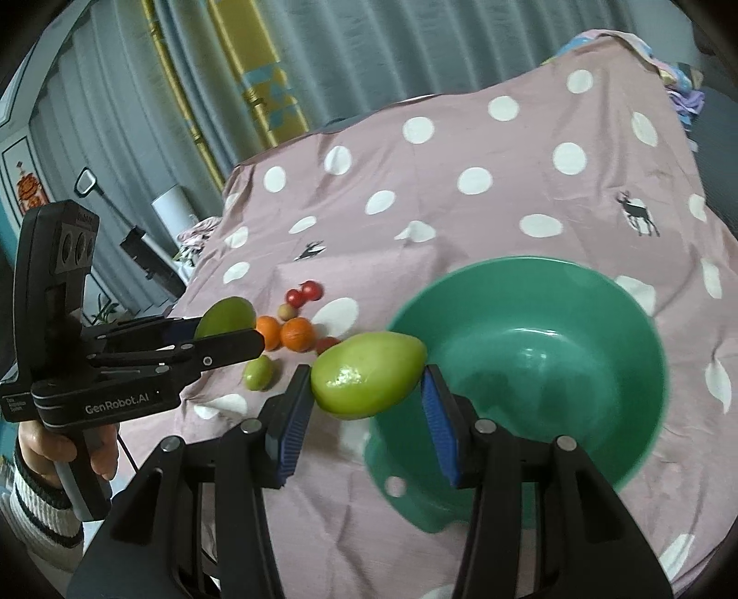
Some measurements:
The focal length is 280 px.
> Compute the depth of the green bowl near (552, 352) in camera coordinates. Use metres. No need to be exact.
Maybe 0.21 m.
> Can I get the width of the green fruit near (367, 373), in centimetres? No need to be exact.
Somewhere near 3 cm.
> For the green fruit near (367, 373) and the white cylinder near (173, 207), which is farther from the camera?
The white cylinder, I'd say.
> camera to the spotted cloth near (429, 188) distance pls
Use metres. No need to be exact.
I'd say 0.52 m.
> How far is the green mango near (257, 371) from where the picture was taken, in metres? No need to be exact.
Around 0.30 m.
